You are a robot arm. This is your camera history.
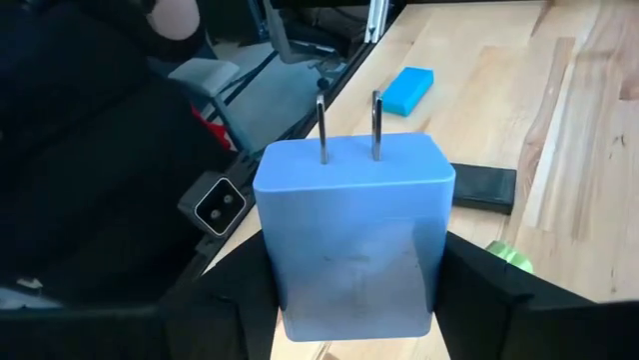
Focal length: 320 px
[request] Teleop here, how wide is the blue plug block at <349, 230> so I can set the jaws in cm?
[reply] 4.5
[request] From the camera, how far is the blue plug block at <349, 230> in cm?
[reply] 7.9
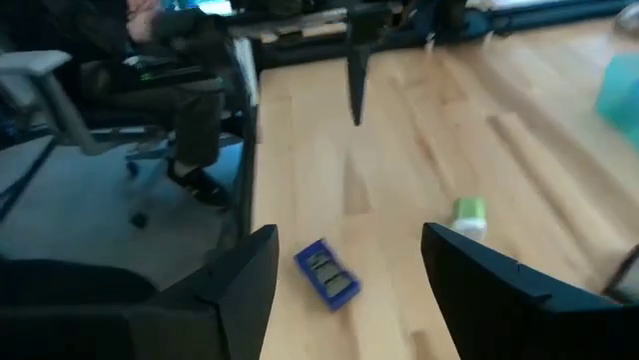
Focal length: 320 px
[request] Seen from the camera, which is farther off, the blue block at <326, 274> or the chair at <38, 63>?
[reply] chair
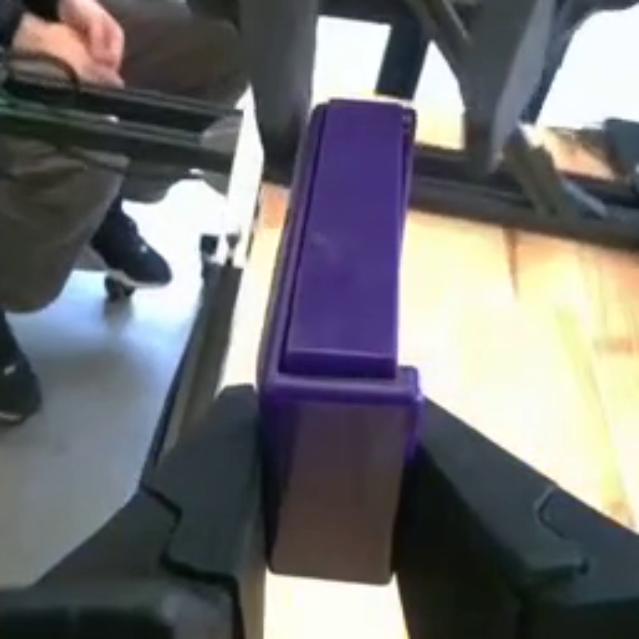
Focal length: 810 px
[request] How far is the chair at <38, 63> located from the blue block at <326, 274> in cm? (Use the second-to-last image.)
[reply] 100.9
